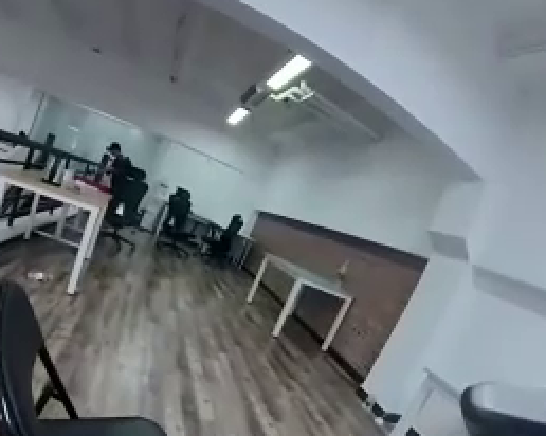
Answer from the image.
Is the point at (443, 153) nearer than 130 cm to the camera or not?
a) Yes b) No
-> b) No
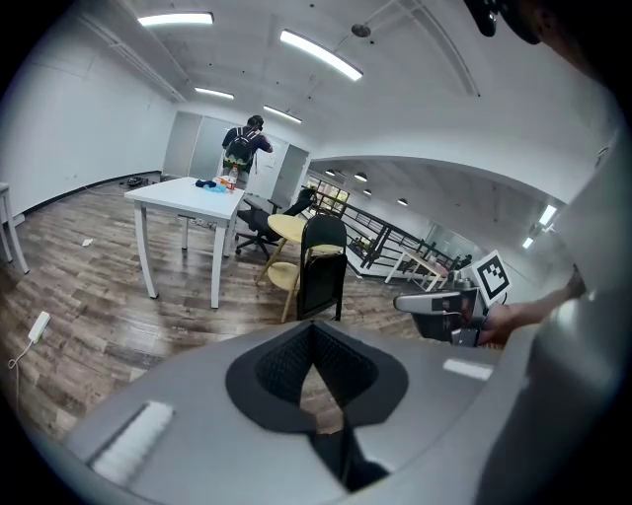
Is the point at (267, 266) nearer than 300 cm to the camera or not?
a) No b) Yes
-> b) Yes
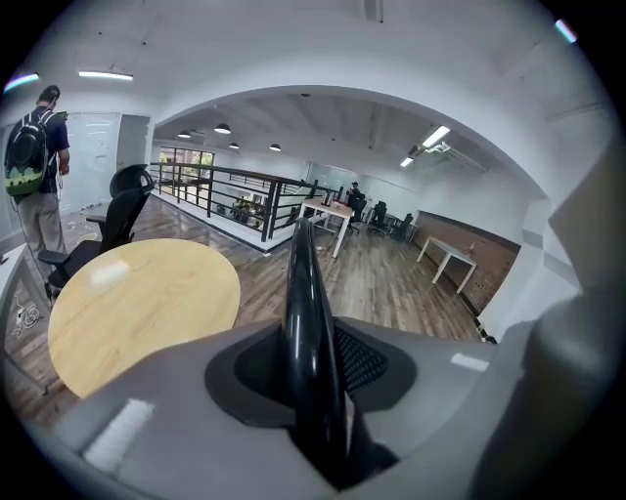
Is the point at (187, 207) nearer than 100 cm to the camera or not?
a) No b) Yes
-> a) No
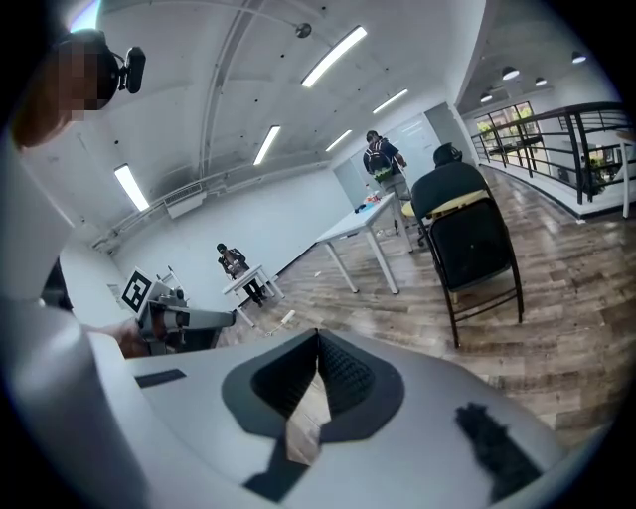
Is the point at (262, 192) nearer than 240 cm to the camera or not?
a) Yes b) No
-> b) No
